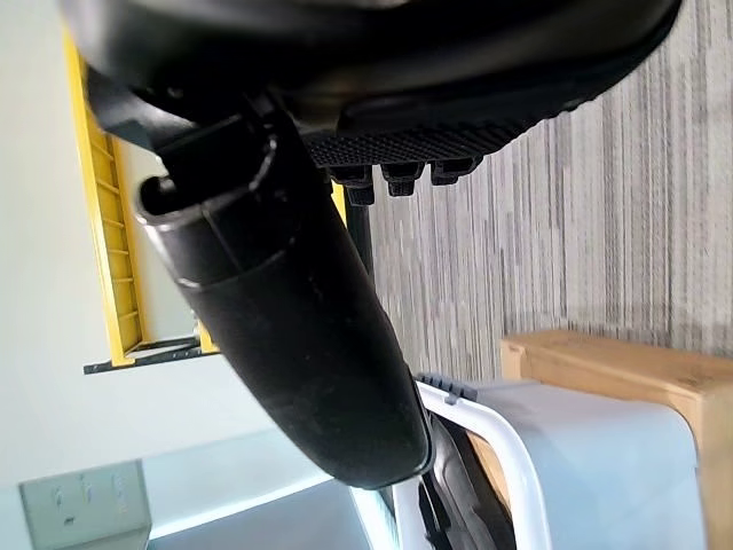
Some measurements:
Query: Depth of the surface at 485,270 from the viewer in mm?
Result: 1036 mm from the camera.
Query: What's the camera's distance to the surface at 316,427 in mm?
Result: 73 mm, roughly.
Query: Which of the surface at 328,464 and the surface at 598,252 is the camera farther from?
Result: The surface at 598,252 is more distant.
Query: Find the distance between the surface at 439,130 and the camera. Give it in mm.
Result: Around 65 mm.
Query: closest to cam between the surface at 722,431 and the surface at 442,270?
Result: The surface at 722,431 is nearer the lens.
Query: Can you estimate how far the surface at 442,270 is from the surface at 598,252 in mm?
Result: That's roughly 591 mm.
Query: Find the real distance, not the image one, between the surface at 316,427 and the surface at 485,270. Give it in mm.
Result: Best guess: 1034 mm.
Query: Give me the direct distance from the surface at 439,130 to the surface at 722,431. Give it in mm.
Result: Approximately 615 mm.
